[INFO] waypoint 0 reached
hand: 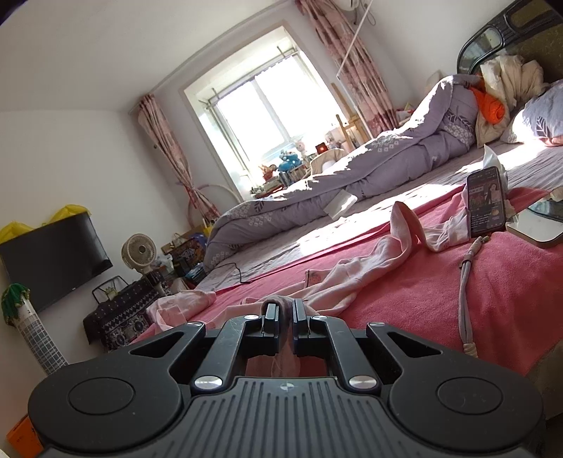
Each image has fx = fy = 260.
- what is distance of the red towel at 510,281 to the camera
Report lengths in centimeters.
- The camera sees the red towel at 510,281 at a depth of 22 cm.
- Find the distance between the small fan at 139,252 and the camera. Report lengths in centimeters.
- Relative to the camera, the small fan at 139,252 sits at a depth of 170 cm.
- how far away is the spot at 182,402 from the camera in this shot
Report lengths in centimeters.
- The range from the camera to the spot at 182,402 is 5 cm.
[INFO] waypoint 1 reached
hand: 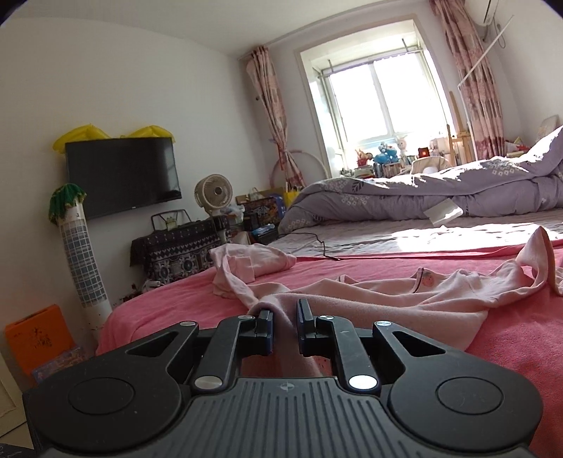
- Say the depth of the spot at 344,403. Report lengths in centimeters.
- As far as I can tell, the spot at 344,403 is 5 cm from the camera.
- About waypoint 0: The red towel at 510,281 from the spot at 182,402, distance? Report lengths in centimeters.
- The real-world distance between the red towel at 510,281 and the spot at 182,402 is approximately 33 cm.
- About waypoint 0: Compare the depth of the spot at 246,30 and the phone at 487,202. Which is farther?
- Between the spot at 246,30 and the phone at 487,202, the greater distance from the camera belongs to the spot at 246,30.
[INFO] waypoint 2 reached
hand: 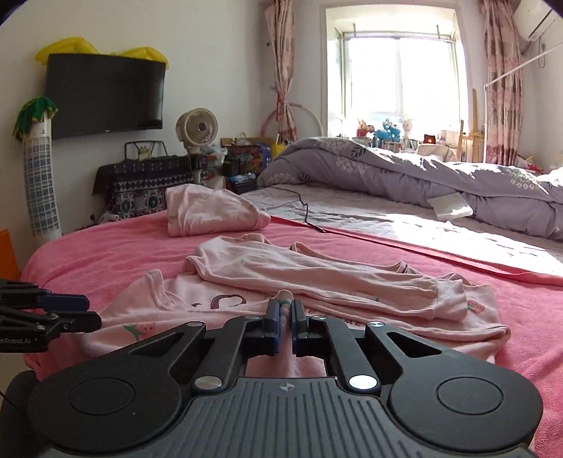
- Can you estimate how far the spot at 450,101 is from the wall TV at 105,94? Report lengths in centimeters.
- As the crow flies, the wall TV at 105,94 to the spot at 450,101 is 320 cm.
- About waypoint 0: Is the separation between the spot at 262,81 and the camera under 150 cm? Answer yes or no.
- No
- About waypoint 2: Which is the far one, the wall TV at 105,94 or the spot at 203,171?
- Of the wall TV at 105,94 and the spot at 203,171, the one with the larger depth is the spot at 203,171.
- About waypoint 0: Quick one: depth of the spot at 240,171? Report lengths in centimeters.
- The spot at 240,171 appears at a camera distance of 327 cm.
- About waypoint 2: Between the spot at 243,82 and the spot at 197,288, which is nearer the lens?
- Between the spot at 197,288 and the spot at 243,82, the lens is nearest to the spot at 197,288.
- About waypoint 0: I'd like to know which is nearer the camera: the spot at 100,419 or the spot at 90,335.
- Between the spot at 90,335 and the spot at 100,419, the nearer to the camera turns out to be the spot at 100,419.
